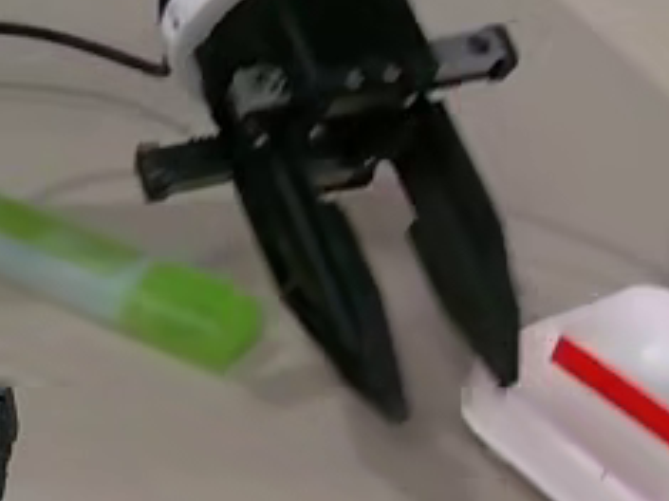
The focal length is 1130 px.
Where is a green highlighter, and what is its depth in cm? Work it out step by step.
Location: (183, 311)
Opposite edges: (77, 311), (105, 240)
Size in pixels = √((105 - 77)² + (311 - 240)²) = 76 px
Physical size ≈ 2.3 cm
Depth = focal length × physical size / size in pixels = 1130 × 2.3 / 76 = 34.2 cm
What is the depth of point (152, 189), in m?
0.289
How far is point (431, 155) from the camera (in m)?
0.290
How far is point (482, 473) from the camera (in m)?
0.295
